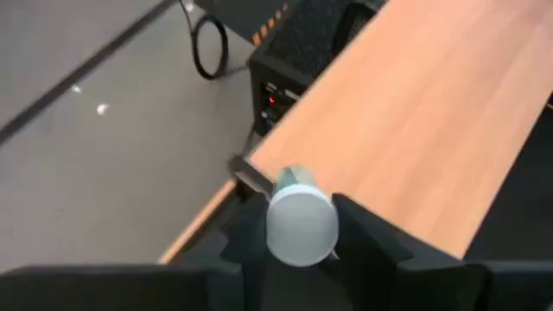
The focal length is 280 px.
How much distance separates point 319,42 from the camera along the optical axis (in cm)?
81.5

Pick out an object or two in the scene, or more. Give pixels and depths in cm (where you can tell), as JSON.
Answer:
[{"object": "white cap", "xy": [301, 226], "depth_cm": 8.9}, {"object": "teal medicine bottle", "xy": [294, 182]}]

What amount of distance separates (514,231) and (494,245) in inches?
1.50

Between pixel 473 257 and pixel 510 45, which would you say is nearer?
pixel 510 45

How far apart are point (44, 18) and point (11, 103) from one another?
19.41 inches

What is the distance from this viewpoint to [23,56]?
1.375 metres

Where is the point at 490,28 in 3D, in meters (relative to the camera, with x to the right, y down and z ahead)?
(0.233, -0.143, 0.304)

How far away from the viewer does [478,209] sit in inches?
9.53

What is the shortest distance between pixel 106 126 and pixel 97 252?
56.1 centimetres

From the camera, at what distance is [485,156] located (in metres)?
0.258

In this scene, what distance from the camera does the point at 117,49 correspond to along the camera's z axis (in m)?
1.417

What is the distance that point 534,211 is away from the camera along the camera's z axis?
1.292 ft

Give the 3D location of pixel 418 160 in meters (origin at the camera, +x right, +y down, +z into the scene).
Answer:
(0.127, 0.002, 0.254)

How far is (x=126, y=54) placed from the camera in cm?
141.2

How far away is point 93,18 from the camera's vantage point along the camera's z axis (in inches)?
57.58

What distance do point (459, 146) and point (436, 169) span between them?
0.035 metres

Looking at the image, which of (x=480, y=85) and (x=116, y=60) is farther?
(x=116, y=60)
